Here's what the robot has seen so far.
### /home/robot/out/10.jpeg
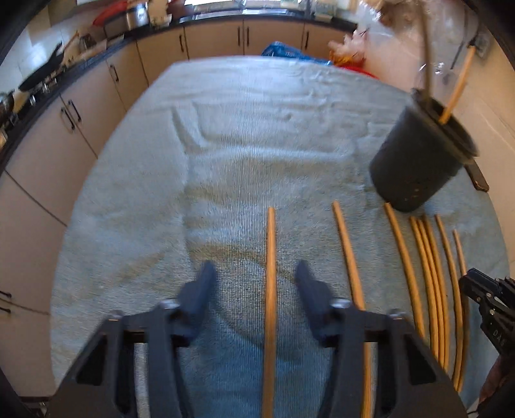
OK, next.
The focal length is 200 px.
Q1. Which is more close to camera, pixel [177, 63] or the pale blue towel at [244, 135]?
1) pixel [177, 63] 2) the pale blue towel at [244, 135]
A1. 2) the pale blue towel at [244, 135]

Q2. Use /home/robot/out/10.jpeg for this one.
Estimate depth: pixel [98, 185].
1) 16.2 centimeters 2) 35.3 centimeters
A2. 1) 16.2 centimeters

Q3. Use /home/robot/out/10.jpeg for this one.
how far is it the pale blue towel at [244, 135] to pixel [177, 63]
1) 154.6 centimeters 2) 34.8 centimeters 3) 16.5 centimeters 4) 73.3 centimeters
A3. 2) 34.8 centimeters

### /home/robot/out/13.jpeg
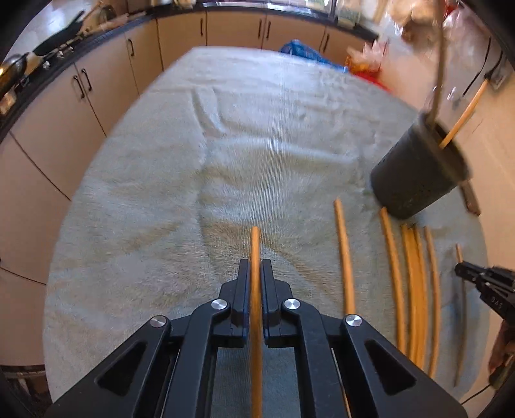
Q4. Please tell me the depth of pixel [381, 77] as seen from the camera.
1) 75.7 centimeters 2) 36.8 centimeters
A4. 1) 75.7 centimeters

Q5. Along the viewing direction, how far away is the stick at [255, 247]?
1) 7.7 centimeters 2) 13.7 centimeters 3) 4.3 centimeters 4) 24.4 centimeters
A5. 2) 13.7 centimeters

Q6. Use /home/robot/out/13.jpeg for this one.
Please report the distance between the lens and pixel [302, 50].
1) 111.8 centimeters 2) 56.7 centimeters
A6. 2) 56.7 centimeters

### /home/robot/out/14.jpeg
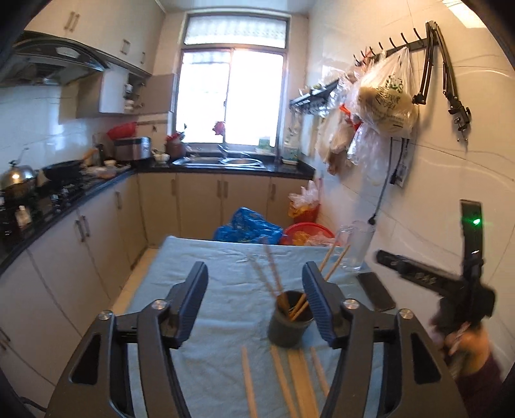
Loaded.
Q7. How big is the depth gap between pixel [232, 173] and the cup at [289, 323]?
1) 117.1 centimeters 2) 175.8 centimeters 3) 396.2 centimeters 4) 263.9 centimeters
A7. 1) 117.1 centimeters

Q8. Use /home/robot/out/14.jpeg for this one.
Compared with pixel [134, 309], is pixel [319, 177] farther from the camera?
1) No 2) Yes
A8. 2) Yes

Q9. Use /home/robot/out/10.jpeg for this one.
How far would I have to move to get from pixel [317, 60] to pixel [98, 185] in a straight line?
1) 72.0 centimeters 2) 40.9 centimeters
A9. 1) 72.0 centimeters

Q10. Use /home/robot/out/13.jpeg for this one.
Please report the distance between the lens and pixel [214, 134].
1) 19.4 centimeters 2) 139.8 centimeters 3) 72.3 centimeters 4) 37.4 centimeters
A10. 1) 19.4 centimeters

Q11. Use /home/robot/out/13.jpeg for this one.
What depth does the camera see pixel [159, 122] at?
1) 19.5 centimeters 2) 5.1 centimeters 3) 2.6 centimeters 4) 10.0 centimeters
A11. 1) 19.5 centimeters

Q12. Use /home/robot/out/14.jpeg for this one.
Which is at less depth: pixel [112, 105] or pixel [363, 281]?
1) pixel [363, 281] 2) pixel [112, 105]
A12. 1) pixel [363, 281]

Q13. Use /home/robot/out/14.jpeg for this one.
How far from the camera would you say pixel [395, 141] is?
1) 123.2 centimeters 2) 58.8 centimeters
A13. 2) 58.8 centimeters

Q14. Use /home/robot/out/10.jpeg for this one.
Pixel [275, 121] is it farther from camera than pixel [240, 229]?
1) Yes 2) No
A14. 1) Yes

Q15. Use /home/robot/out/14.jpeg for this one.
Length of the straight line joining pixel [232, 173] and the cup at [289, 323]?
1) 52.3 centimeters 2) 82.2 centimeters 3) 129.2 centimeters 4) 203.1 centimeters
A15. 3) 129.2 centimeters

